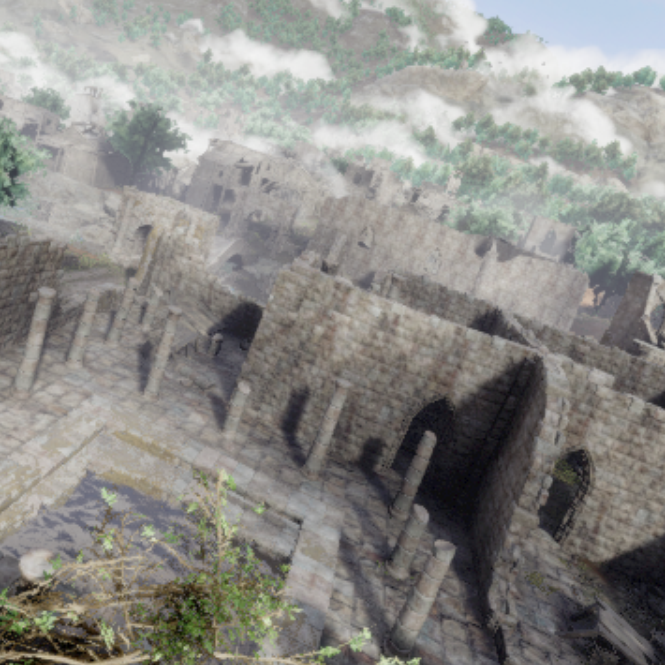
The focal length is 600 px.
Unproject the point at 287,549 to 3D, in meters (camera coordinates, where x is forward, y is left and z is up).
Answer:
(19.29, 1.50, -6.58)

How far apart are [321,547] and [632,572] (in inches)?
541

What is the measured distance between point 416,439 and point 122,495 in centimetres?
1610

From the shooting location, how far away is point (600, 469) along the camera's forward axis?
24999 mm

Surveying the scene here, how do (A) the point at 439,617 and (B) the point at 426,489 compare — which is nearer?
(A) the point at 439,617

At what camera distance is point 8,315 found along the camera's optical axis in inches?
866

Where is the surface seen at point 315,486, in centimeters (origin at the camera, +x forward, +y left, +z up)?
(2300, 75, -555)

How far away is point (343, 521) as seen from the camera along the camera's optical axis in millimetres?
21498

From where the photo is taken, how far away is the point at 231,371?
97.6 ft

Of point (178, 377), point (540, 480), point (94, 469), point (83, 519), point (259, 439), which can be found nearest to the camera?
point (83, 519)

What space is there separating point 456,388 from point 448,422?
1803mm

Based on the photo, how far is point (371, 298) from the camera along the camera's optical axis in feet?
80.5

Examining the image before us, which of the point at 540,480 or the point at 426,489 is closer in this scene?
the point at 540,480

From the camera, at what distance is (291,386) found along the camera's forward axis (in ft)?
84.6

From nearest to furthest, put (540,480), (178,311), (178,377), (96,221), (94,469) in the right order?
(94,469) < (540,480) < (178,311) < (178,377) < (96,221)

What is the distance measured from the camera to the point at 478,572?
21615 millimetres

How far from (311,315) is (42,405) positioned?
429 inches

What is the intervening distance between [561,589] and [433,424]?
35.6 ft

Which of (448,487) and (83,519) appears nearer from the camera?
(83,519)

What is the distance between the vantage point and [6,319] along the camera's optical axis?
2197cm

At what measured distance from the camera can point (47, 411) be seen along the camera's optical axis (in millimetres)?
20247

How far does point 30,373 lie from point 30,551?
41.0 ft

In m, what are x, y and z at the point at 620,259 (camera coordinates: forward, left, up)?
(83.81, -37.24, 10.10)
